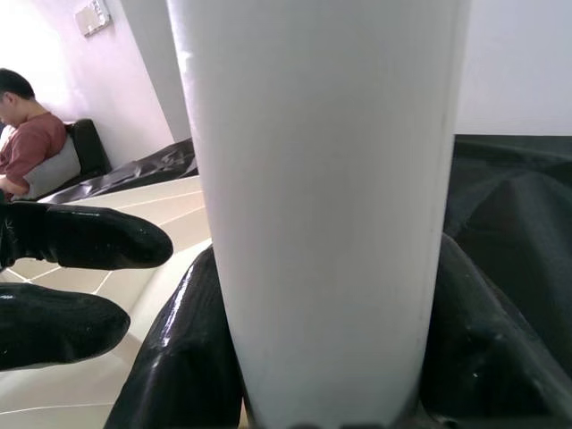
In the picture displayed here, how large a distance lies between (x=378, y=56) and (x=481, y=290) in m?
0.041

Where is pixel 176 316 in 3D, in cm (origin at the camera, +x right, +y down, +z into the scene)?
(-1.8, 1.8, 6.0)

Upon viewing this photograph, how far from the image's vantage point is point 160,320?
0.062 meters

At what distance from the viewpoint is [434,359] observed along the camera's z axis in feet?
0.197

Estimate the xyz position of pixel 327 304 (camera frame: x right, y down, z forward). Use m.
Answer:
(0.006, 0.014, 0.053)

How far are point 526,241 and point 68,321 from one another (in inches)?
14.25

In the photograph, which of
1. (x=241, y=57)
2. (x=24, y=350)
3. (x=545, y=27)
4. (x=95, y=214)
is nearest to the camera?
(x=241, y=57)

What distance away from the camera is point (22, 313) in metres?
0.108

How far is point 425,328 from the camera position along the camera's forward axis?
60 millimetres

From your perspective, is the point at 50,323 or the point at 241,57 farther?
the point at 50,323

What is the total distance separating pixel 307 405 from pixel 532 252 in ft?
1.091

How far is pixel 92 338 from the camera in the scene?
0.389ft

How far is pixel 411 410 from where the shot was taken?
0.210ft

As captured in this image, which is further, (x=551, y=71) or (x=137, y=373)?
(x=551, y=71)

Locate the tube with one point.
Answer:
[323, 206]

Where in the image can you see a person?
[32,152]

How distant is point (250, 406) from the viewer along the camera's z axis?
65 mm

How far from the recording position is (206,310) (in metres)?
0.061

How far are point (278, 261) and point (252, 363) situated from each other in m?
0.020
